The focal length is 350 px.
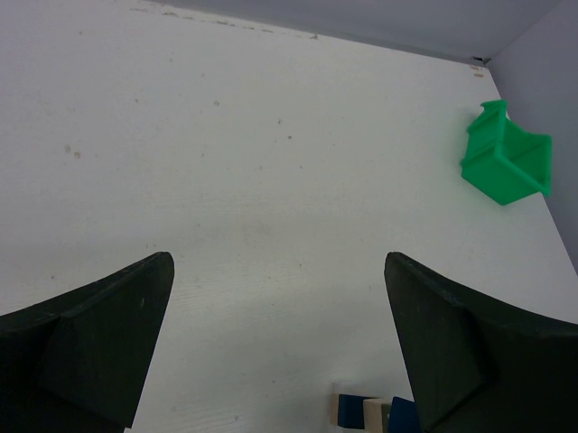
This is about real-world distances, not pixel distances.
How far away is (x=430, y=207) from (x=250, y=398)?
0.39m

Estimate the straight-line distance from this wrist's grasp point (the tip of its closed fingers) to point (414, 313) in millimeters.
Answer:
59

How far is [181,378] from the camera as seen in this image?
13.45 inches

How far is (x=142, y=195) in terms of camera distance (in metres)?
0.39

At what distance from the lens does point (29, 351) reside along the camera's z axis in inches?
2.81

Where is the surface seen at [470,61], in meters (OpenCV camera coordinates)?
(0.406, -0.365, 0.807)

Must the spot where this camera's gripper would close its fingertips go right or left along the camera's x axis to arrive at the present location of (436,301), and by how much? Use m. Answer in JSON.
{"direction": "right", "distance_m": 0.047}

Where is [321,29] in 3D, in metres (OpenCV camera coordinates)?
(0.047, -0.341, 0.627)

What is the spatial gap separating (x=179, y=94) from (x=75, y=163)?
155 millimetres

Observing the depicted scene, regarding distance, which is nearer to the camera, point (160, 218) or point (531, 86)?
point (160, 218)

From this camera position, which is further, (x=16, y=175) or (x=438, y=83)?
(x=438, y=83)

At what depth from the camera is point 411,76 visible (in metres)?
0.66

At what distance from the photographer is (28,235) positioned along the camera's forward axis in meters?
0.33

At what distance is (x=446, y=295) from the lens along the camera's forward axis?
3.67 inches

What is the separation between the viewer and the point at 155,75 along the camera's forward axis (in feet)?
1.47

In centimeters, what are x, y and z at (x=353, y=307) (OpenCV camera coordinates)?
(7.5, 11.2, 45.0)

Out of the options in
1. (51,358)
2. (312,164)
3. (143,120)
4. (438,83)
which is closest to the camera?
(51,358)

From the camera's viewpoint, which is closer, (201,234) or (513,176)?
(201,234)

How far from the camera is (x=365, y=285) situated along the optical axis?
467 millimetres

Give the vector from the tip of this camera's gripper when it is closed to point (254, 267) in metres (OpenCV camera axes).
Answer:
(-0.039, 0.032, 0.262)

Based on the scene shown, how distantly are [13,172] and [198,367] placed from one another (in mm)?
268

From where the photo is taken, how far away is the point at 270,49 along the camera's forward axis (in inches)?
21.37

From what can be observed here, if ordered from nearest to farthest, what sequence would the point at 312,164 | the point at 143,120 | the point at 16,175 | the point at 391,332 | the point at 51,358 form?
the point at 51,358
the point at 16,175
the point at 143,120
the point at 391,332
the point at 312,164

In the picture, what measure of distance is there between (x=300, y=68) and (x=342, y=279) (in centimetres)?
33.6

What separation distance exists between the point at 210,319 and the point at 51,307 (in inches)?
11.67

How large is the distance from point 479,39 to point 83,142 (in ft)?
2.64

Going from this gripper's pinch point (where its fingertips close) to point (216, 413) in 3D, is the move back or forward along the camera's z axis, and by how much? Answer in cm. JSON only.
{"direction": "forward", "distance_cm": 19.4}
